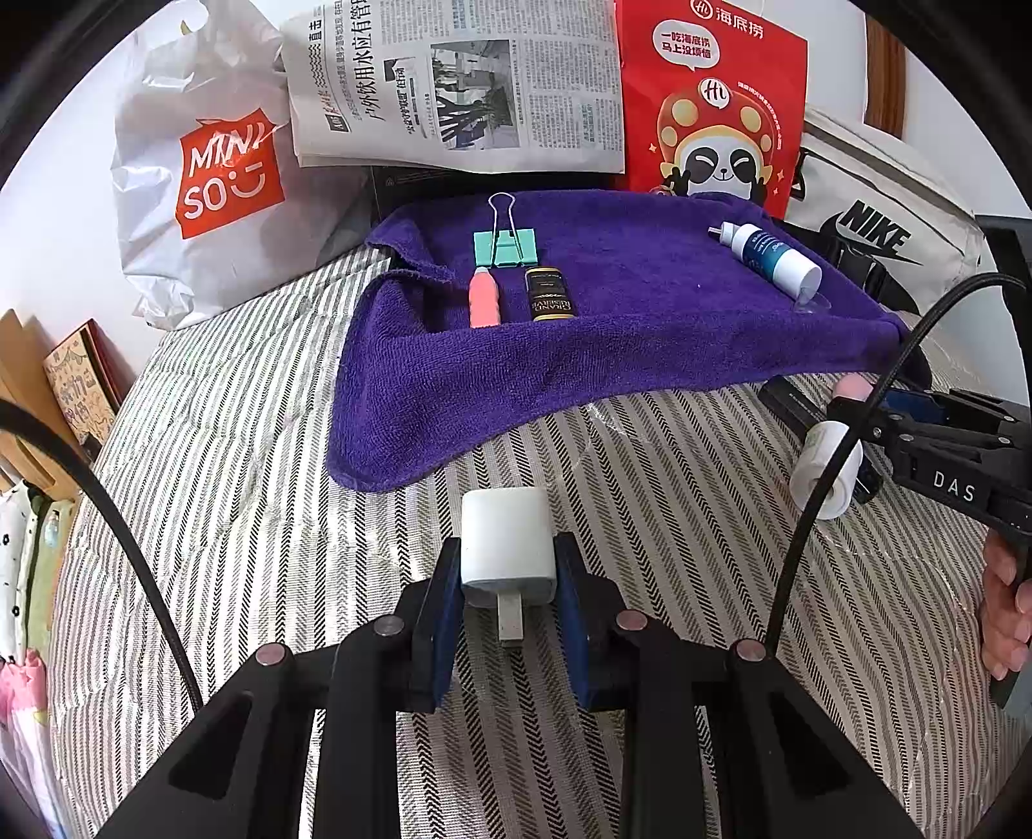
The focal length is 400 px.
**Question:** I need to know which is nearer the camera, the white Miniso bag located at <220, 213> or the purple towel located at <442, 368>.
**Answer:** The purple towel is the nearer one.

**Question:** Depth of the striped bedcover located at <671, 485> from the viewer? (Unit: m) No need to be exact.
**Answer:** Somewhere near 0.14 meters.

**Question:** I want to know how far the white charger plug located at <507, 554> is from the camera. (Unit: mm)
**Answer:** Close to 102 millimeters.

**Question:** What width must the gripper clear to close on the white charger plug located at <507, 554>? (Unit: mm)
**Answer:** Around 25 millimeters across.

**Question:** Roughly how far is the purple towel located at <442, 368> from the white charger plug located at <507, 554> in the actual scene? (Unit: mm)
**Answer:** The distance is about 73 millimeters.

